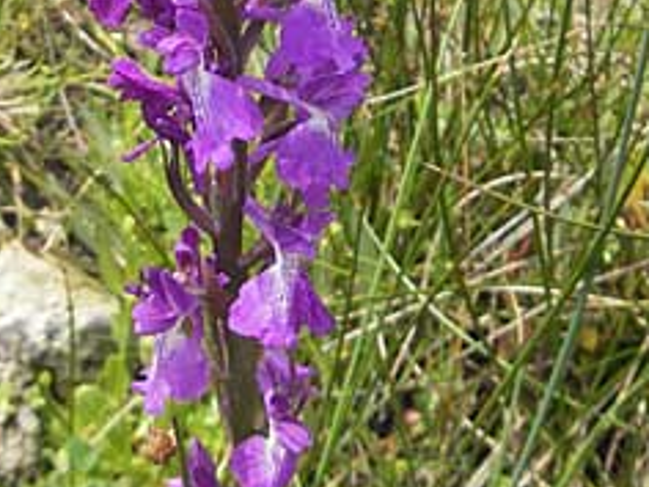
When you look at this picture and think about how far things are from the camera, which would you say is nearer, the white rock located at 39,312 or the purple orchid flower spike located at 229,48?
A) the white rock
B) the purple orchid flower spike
B
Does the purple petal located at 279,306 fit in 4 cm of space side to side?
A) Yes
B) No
A
